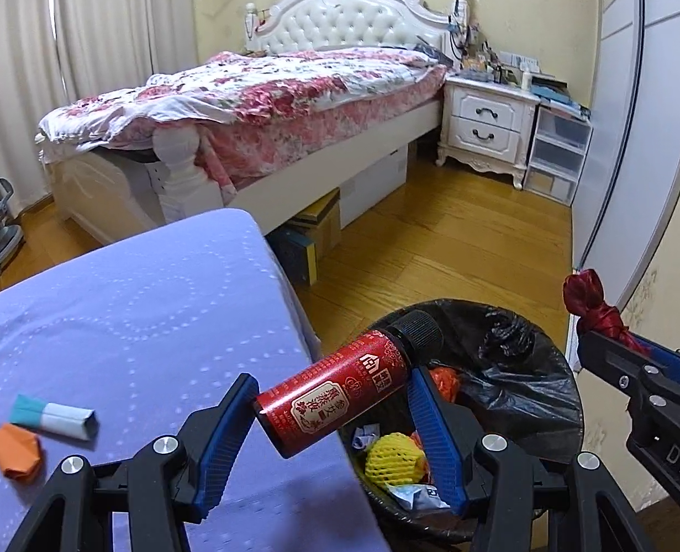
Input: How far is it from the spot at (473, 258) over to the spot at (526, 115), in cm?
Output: Approximately 94.6 cm.
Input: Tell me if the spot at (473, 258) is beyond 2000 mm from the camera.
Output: Nope.
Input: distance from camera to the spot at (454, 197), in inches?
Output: Approximately 63.0 in.
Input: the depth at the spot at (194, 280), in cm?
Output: Approximately 23.1 cm.
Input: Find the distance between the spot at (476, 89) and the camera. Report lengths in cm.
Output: Approximately 151.6 cm.
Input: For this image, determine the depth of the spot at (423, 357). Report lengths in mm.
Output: Approximately 112 mm.
